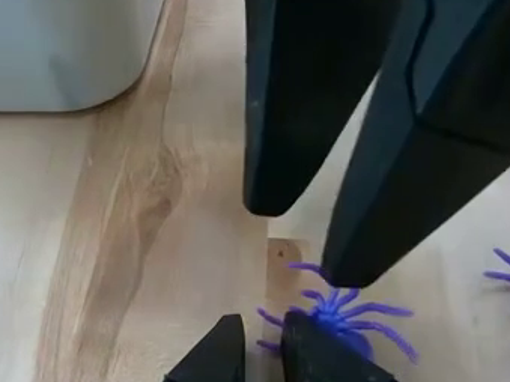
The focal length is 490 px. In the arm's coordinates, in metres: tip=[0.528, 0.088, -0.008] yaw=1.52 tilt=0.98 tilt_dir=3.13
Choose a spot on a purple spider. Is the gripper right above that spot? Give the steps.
Purple spider: pixel (343, 319)
Where the gripper would land: (265, 343)
Offset right in the picture ≈ 0.019 m
Offset up in the picture ≈ 0.006 m
Picture right, in the arm's axes = (cos(yaw), sin(yaw)) = (cos(1.52), sin(1.52)) = (0.051, 0.999)
Picture up, in the arm's axes = (-sin(yaw), cos(yaw)) = (-0.999, 0.051)
Move = offset right × picture right + offset up × picture up = 0.019 × (0.051, 0.999) + 0.006 × (-0.999, 0.051) = (-0.005, 0.019) m
New position = tip + move = (0.528, 0.088) + (-0.005, 0.019) = (0.523, 0.107) m
Length of the move = √((-0.005)² + 0.019²) = 0.01965 m
Lined up (within 0.02 m)? 0.01965 < 0.02, so yes
